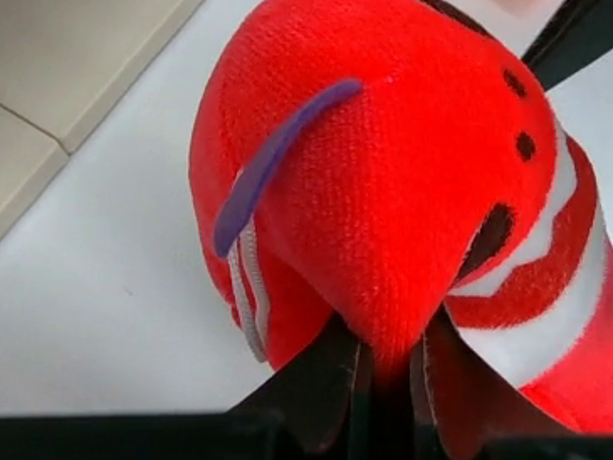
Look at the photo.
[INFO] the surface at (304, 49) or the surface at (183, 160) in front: The surface at (304, 49).
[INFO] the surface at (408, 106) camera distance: 115 millimeters.
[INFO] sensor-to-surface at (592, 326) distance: 174 millimeters.
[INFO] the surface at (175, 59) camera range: 469 millimeters.
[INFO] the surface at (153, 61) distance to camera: 467 millimeters.
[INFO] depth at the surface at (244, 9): 486 millimeters.
